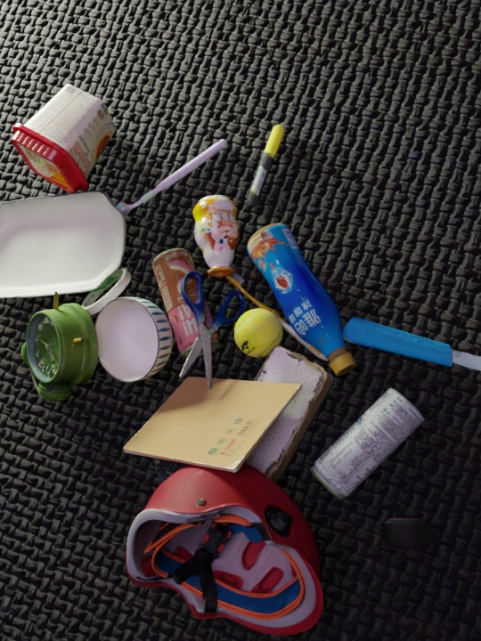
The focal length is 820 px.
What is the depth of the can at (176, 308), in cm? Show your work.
Endpoints: (165, 250), (193, 344)
True span ~ 13.6 cm
Span in pixels = sqrt((193 - 165)**2 + (344 - 250)**2) = 98 px
Depth = focal length * true span / span in pixels = 820 * 13.6 / 98 = 113.8 cm
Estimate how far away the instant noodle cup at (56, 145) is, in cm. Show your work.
Endpoints: (88, 92), (42, 178)
True span ~ 14.7 cm
Span in pixels = sqrt((88 - 42)**2 + (178 - 92)**2) = 98 px
Depth = focal length * true span / span in pixels = 820 * 14.7 / 98 = 123.0 cm
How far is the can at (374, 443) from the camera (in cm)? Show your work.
Endpoints: (324, 486), (409, 401)
True span ~ 15.0 cm
Span in pixels = sqrt((409 - 324)**2 + (486 - 401)**2) = 120 px
Depth = focal length * true span / span in pixels = 820 * 15.0 / 120 = 102.5 cm
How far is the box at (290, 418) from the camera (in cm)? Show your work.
Endpoints: (306, 357), (246, 464)
True span ~ 15.9 cm
Span in pixels = sqrt((306 - 246)**2 + (464 - 357)**2) = 123 px
Depth = focal length * true span / span in pixels = 820 * 15.9 / 123 = 106.0 cm
